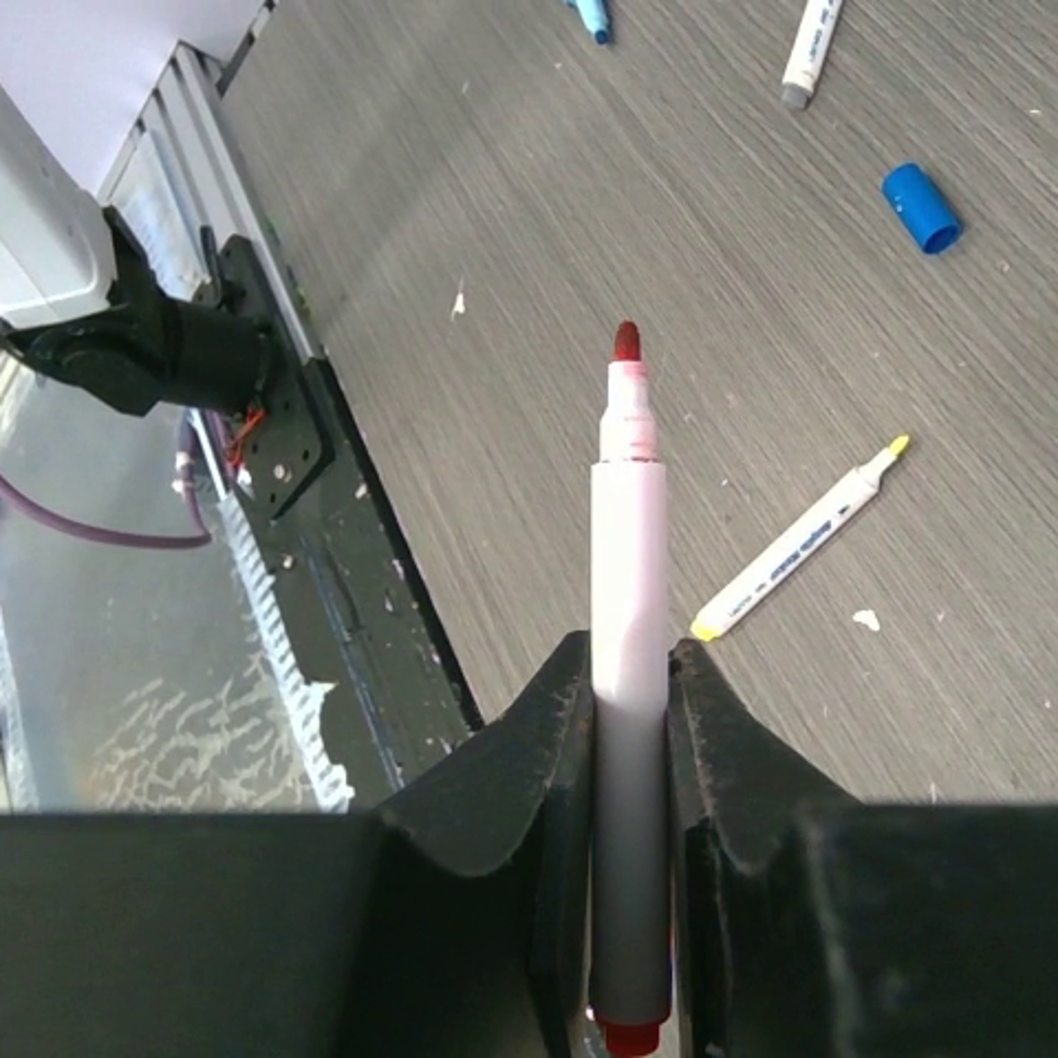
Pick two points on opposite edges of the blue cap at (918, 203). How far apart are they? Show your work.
Real span ≈ 3.4 cm
Edge pixels: (895, 169), (947, 245)
Span in pixels = √((947 − 895)² + (245 − 169)²) = 92 px
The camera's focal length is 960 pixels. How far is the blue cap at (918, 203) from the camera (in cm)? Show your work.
Depth = focal length × real span ÷ span in pixels = 960 × 3.4 ÷ 92 = 35.5 cm
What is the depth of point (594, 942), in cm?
10.9
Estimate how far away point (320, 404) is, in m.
0.563
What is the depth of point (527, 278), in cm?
47.0
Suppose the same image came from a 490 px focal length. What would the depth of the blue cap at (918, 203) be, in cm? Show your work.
Depth = focal length × real span ÷ span in pixels = 490 × 3.4 ÷ 92 = 18.1 cm
